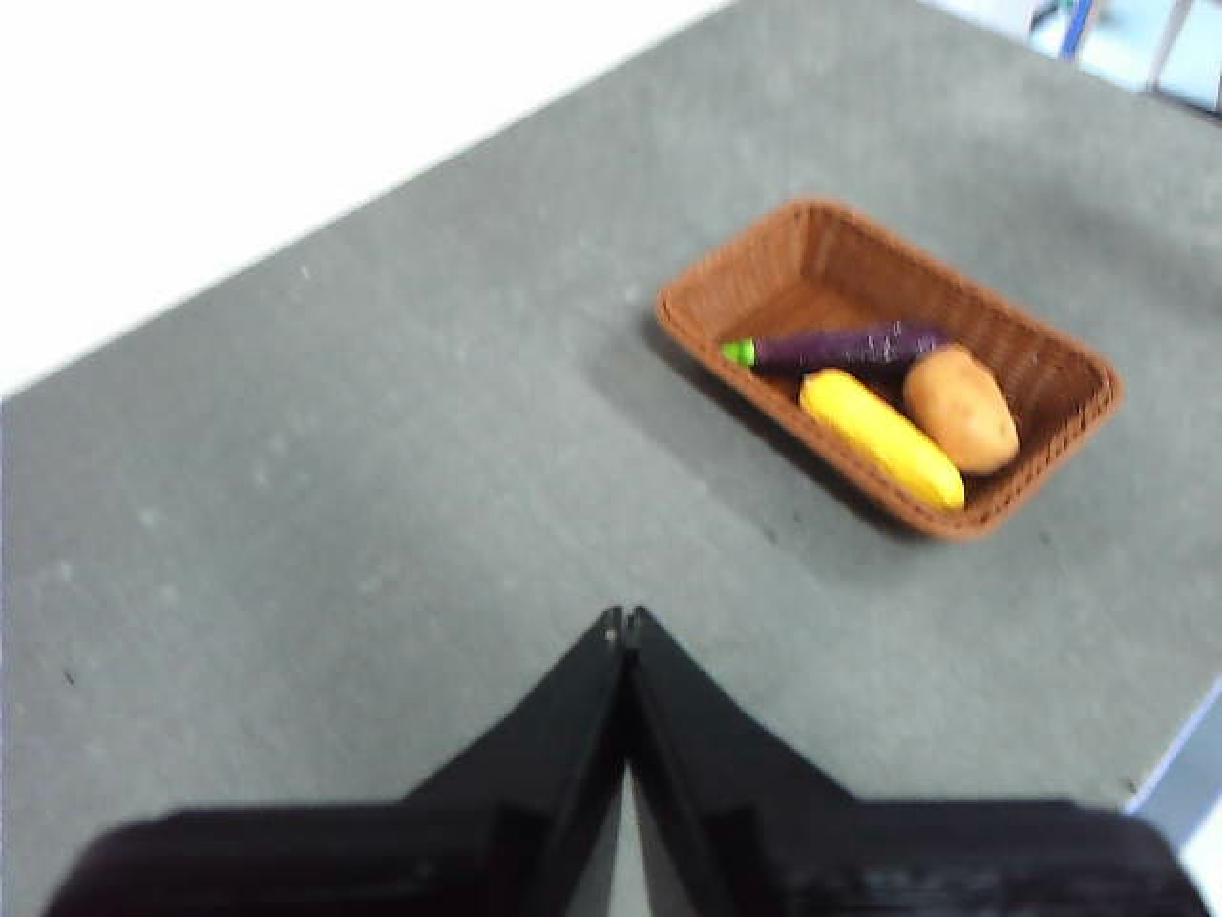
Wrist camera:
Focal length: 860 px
I'm curious how long the yellow corn cob is.

It comes to about 13.6 cm.

how far is the eggplant @ (888, 344) from the yellow corn cob @ (833, 396) in real life

Around 7.7 cm.

Could you estimate how far the eggplant is from the camera?

64.9 cm.

